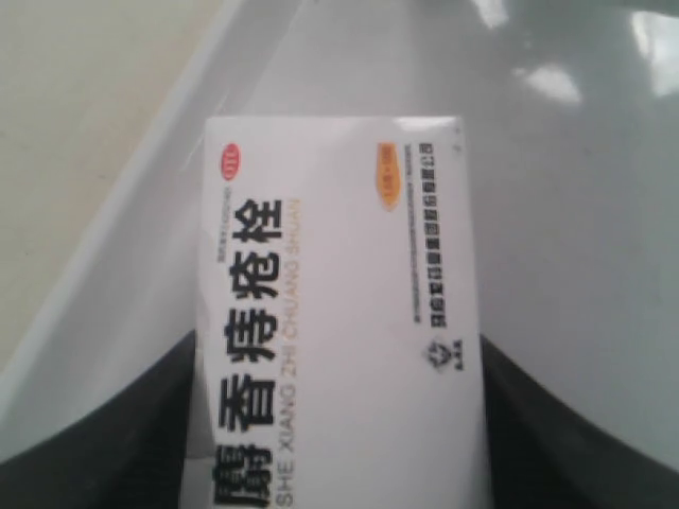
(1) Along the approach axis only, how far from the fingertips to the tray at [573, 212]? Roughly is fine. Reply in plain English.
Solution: To be level with the tray at [573, 212], the gripper must still advance 3 centimetres.
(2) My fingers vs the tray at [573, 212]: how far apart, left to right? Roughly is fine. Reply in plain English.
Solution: The left/right displacement of the tray at [573, 212] relative to the tool tip is 6 centimetres to the right.
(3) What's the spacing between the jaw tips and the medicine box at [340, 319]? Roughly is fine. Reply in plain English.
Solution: The Euclidean distance from the gripper fingertips to the medicine box at [340, 319] is 3 centimetres.
